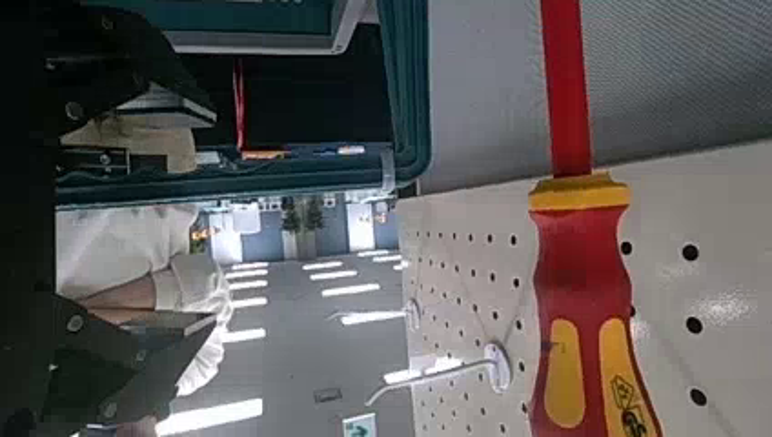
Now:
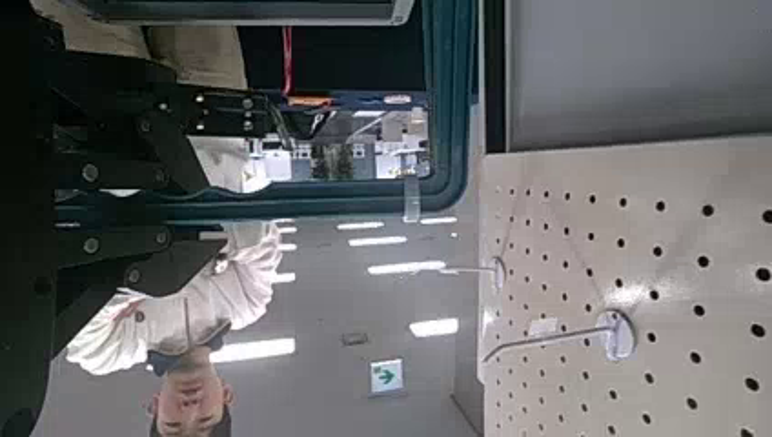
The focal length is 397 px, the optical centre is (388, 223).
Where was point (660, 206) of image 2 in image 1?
[513, 240]
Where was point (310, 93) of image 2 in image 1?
[262, 147]
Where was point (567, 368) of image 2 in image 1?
[470, 406]
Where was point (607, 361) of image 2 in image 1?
[494, 394]
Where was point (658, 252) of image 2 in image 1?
[516, 284]
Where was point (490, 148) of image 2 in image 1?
[402, 193]
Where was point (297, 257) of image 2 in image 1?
[266, 312]
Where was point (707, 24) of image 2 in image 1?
[534, 80]
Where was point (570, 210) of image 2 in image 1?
[457, 248]
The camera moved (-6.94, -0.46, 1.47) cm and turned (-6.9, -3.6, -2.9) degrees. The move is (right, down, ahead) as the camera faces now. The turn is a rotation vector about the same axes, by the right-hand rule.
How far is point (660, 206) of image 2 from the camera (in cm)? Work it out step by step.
Same point in image 1: (513, 240)
Lens distortion: small
Without the rotation = (513, 240) rotated by (6.9, 3.6, 2.9) degrees = (541, 199)
Parallax in x = 541 - 660 = -119 px
Pixels from centre = 541 - 388 = 153 px
Depth = (focal length * move right - pixels from centre * move ahead) / parallax = (397 * (-6.94) - 153 * 1.47) / (-119) = (-2755.18 - 224.91) / (-119) = -2980.09 / (-119) = 25.0 cm
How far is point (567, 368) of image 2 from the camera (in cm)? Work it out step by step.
Same point in image 1: (470, 406)
Lens distortion: small
Without the rotation = (470, 406) rotated by (6.9, 3.6, 2.9) degrees = (484, 357)
Parallax in x = 484 - 567 = -83 px
Pixels from centre = 484 - 388 = 96 px
Depth = (focal length * move right - pixels from centre * move ahead) / parallax = (397 * (-6.94) - 96 * 1.47) / (-83) = (-2755.18 - 141.12) / (-83) = -2896.3 / (-83) = 34.9 cm
